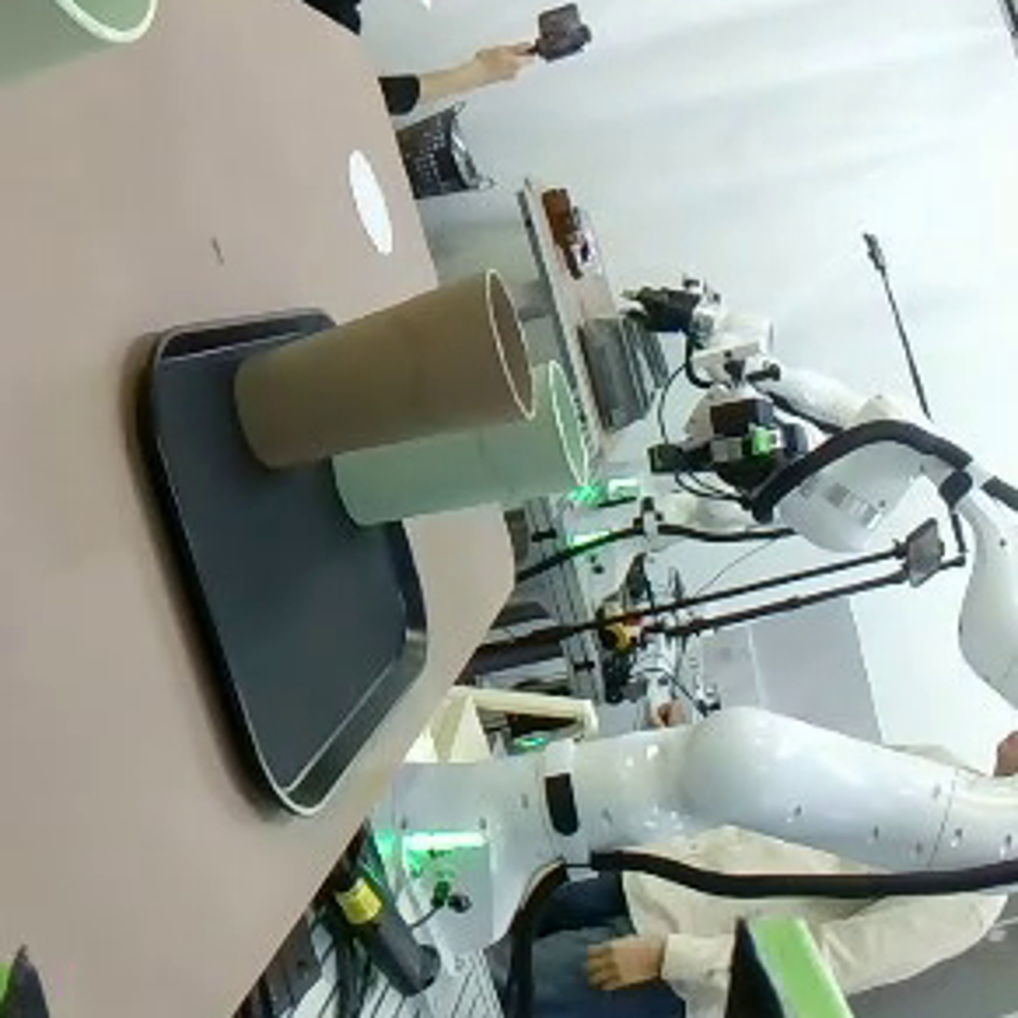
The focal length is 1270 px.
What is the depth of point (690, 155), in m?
3.19
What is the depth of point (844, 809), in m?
1.05
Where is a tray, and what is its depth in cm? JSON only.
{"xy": [306, 599], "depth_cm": 73.9}
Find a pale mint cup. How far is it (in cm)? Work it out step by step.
Location: (509, 463)
Edge pixels: (353, 518), (576, 416)
Apparent size = √((576 - 353)² + (518 - 416)²) = 245 px
Actual size ≈ 16.5 cm
Depth = focal length × actual size / apparent size = 1270 × 16.5 / 245 = 85.5 cm
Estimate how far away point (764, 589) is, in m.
2.78
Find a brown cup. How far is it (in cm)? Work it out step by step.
Location: (432, 365)
Edge pixels: (365, 315), (397, 444)
Apparent size = √((397 - 365)² + (444 - 315)²) = 133 px
Actual size ≈ 7.3 cm
Depth = focal length × actual size / apparent size = 1270 × 7.3 / 133 = 69.7 cm
